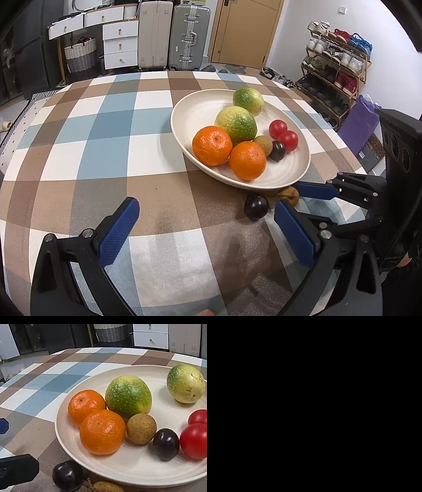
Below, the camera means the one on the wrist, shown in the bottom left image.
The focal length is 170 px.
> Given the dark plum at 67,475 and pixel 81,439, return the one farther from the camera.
Pixel 81,439.
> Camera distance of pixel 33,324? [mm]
2149 mm.
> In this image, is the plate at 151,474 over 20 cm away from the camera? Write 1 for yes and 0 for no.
0
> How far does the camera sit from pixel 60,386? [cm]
31 cm.
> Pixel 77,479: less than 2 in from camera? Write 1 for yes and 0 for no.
0
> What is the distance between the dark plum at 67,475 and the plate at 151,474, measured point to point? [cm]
7 cm.
